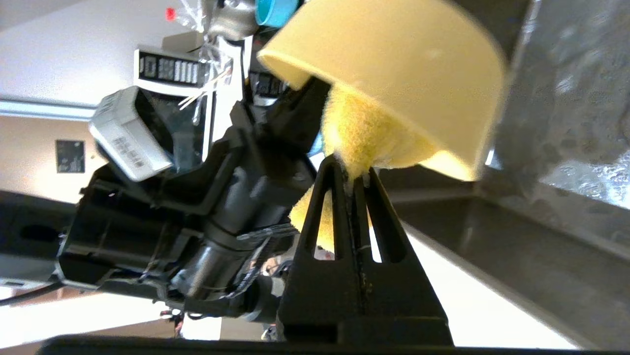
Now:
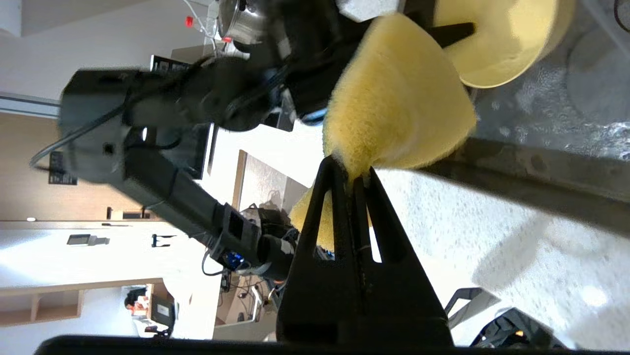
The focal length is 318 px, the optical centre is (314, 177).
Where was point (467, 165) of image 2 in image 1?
[489, 203]
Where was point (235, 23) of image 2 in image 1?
[217, 18]
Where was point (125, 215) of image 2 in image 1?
hidden
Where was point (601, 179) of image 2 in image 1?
out of view
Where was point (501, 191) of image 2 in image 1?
[541, 293]
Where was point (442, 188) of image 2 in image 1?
[459, 278]
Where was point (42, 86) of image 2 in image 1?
[27, 84]
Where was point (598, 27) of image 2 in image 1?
out of view
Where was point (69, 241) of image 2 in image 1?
hidden
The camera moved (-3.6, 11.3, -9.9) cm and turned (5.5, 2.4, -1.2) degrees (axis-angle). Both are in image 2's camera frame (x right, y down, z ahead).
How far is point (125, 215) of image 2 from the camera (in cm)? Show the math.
In image 1: hidden, so can't triangulate
Estimated depth ≈ 315.0 cm
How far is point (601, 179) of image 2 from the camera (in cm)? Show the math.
In image 1: out of view, so can't triangulate
Estimated depth ≈ 41.2 cm
